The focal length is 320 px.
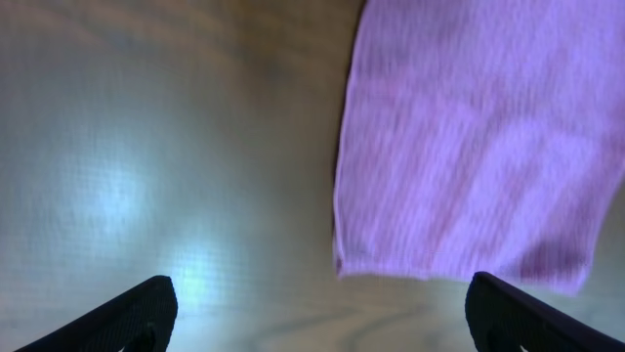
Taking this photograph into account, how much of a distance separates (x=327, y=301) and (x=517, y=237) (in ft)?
0.657

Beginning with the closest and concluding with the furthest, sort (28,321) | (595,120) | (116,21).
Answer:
(116,21) → (28,321) → (595,120)

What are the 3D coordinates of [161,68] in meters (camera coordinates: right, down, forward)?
(-0.090, -0.063, 0.184)

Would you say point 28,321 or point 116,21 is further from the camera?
point 28,321

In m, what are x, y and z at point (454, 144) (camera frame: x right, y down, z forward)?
(0.113, -0.026, 0.256)

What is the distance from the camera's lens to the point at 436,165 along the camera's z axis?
0.259 m

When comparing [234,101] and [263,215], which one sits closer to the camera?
[234,101]

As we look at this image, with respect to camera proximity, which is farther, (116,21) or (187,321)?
(187,321)

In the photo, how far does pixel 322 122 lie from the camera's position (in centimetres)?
22.1

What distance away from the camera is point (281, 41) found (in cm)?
19.6

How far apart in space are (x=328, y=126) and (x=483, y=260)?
216 millimetres

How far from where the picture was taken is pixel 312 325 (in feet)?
0.921

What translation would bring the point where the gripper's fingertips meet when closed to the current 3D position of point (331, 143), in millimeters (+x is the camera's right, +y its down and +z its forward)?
(13, -58, 133)

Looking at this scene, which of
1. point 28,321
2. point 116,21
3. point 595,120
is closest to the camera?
point 116,21

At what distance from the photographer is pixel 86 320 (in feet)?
0.217

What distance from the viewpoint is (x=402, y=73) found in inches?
8.83

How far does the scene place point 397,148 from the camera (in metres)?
0.243

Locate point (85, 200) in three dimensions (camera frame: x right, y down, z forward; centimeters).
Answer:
(-14.4, 1.5, 19.7)

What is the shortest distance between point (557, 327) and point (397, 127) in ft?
0.620

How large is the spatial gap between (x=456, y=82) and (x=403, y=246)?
141mm

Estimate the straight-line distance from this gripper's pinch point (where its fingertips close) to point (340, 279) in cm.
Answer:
18.6

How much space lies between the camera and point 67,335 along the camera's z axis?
0.060m

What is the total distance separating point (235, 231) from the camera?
23.1cm

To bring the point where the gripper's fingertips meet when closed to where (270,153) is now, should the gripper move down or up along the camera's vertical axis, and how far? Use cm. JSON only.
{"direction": "up", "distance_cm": 5.0}

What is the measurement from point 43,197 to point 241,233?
0.401ft

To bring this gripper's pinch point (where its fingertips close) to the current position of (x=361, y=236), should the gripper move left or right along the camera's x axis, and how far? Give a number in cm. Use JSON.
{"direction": "right", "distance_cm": 3.9}

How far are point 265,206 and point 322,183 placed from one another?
4.6 cm
